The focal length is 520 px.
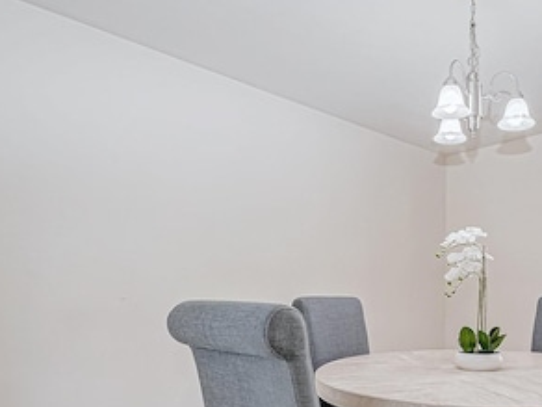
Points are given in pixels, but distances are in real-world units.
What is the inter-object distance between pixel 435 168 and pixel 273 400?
3846mm

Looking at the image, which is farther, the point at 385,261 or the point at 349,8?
the point at 385,261

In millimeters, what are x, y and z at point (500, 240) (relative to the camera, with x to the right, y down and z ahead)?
(1970, 310, 4151)

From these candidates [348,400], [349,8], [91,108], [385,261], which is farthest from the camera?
[385,261]

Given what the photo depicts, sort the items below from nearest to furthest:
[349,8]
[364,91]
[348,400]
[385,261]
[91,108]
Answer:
[348,400]
[349,8]
[91,108]
[364,91]
[385,261]

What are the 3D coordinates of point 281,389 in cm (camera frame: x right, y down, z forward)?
(3, 42, 114)

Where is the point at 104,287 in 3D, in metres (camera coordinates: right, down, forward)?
(-0.78, 0.43, 2.76)

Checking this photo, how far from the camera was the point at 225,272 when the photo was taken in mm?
3171

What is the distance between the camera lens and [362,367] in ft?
6.35

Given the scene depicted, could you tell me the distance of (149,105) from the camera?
9.88ft

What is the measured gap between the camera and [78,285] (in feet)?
8.81

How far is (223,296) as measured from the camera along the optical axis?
10.3 ft

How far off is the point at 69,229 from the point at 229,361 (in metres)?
1.65

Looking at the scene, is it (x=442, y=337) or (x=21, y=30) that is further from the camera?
(x=442, y=337)

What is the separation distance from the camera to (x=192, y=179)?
310 centimetres

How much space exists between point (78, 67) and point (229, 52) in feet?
2.36

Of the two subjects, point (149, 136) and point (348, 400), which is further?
point (149, 136)

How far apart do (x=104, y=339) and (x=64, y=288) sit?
308mm

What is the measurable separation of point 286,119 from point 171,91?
812 mm

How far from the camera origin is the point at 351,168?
3.98 meters

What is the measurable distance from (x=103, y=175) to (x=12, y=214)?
1.42 feet

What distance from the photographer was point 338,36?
106 inches

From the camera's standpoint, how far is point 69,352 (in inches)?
103
